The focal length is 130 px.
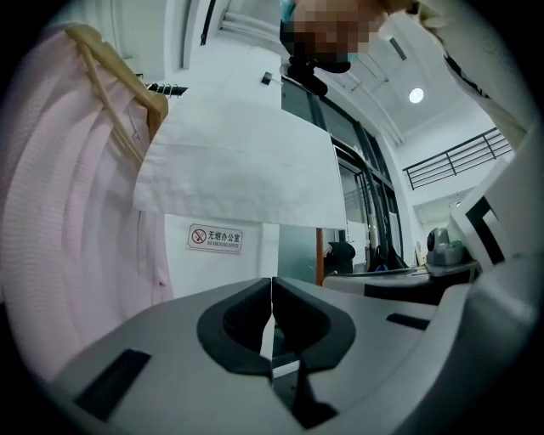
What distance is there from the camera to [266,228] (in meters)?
0.654

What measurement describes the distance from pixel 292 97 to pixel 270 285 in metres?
2.991

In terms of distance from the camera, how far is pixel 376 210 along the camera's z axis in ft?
1.332

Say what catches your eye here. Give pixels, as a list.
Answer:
- white cloth (243,170)

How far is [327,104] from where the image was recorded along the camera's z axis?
7.944ft

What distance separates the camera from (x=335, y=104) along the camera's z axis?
247.2 cm

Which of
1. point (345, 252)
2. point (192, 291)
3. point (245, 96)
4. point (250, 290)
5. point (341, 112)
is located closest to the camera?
point (250, 290)

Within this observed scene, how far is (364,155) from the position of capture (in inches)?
75.83

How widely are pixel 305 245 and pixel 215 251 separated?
805 millimetres

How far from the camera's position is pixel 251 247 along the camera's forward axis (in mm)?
608

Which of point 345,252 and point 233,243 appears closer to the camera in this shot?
point 233,243

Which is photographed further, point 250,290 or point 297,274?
point 297,274

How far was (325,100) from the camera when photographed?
238.1cm

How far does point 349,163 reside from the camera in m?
1.766

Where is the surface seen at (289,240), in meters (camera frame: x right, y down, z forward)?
(0.155, 0.221, 1.050)

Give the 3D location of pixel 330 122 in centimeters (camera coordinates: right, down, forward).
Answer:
(120.7, -186.5, 215.3)

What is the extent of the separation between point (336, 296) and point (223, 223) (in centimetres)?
56.8

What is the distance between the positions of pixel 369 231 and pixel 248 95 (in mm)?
2204
